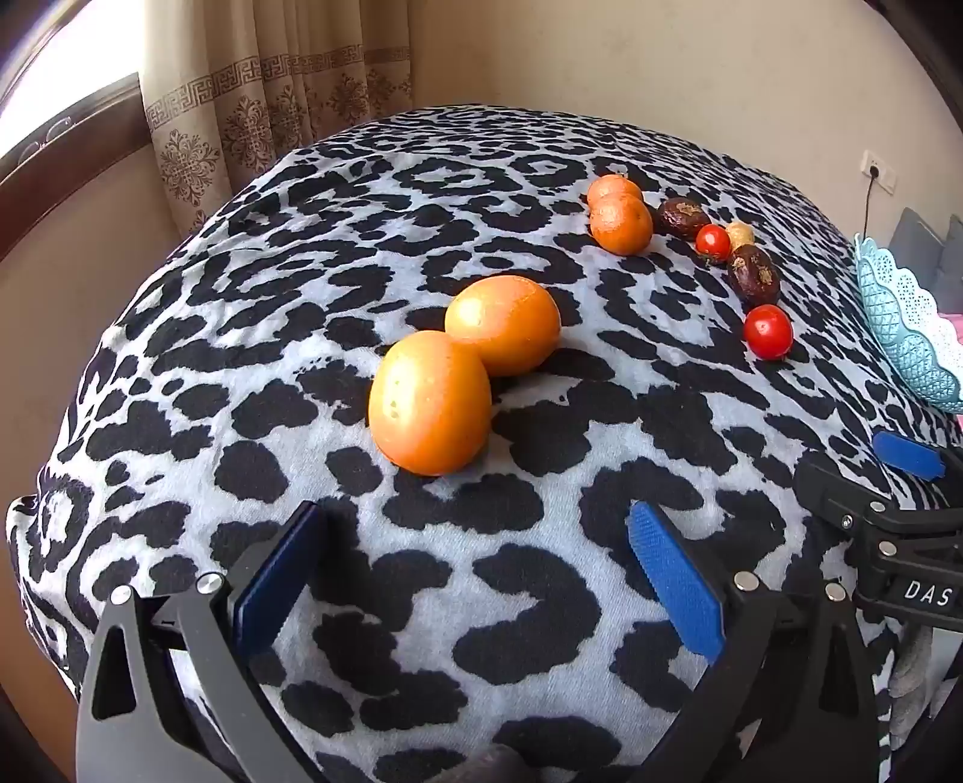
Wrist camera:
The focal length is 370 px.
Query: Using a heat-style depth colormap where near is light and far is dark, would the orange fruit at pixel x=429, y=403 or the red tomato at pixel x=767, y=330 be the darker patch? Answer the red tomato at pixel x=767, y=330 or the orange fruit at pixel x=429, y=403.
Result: the red tomato
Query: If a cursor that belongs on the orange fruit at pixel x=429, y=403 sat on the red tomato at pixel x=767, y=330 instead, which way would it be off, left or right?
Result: right
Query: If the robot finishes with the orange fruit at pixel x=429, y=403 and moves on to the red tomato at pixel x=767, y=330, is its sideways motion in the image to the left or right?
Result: right
